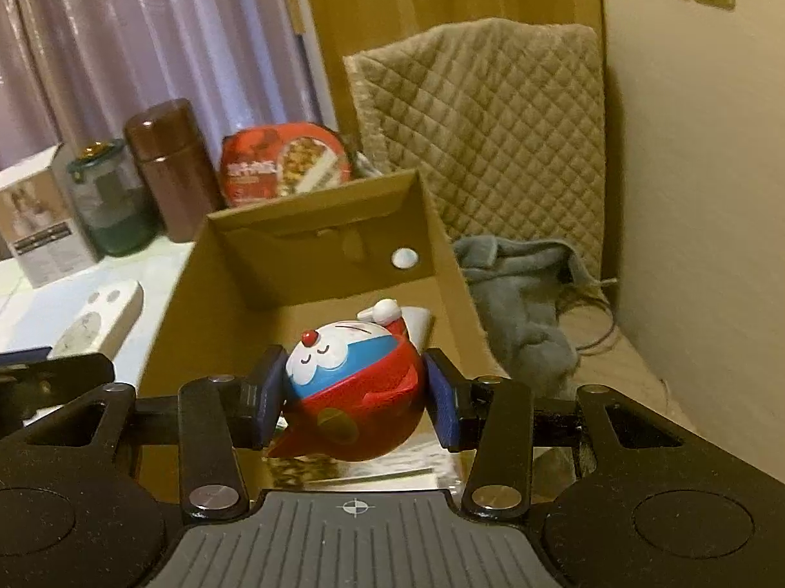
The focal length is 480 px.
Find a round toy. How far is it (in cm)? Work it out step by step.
Position in the image: (356, 403)
Opposite edges: (288, 378), (424, 382)
Span in the image = √((424 - 288)² + (382 - 378)²) = 136 px
Real span ≈ 3.5 cm
Distance = focal length × real span / span in the image = 480 × 3.5 / 136 = 12.4 cm
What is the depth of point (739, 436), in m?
0.56
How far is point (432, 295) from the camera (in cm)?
48.1
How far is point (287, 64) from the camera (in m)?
1.46
